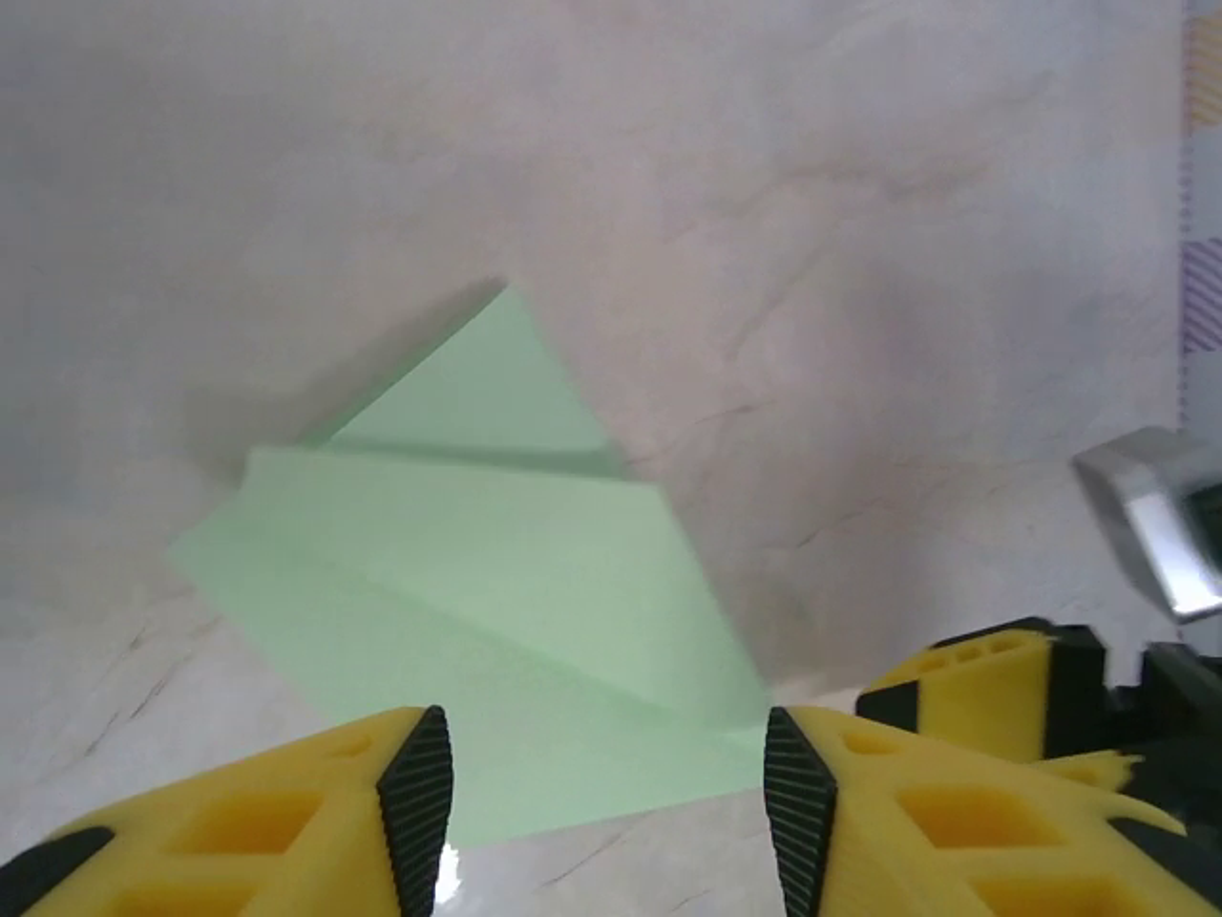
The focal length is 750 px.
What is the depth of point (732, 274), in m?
0.231
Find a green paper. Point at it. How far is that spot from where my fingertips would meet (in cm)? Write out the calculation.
Where the fingertips would meet: at (606, 744), depth ~ 9.3 cm
Green paper: at (489, 396), depth ~ 17.8 cm
Forward = object depth - fingertip depth = 17.8 - 9.3 = 8.5 cm
Right of the fingertips ~ -2.7 cm
Down from the fingertips ~ -5.0 cm
Total distance = sqrt(forward**2 + right**2 + down**2) = sqrt(8.5**2 + (-2.7)**2 + (-5.0)**2) = 10.2 cm
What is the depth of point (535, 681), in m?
0.188
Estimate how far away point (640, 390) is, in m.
0.208
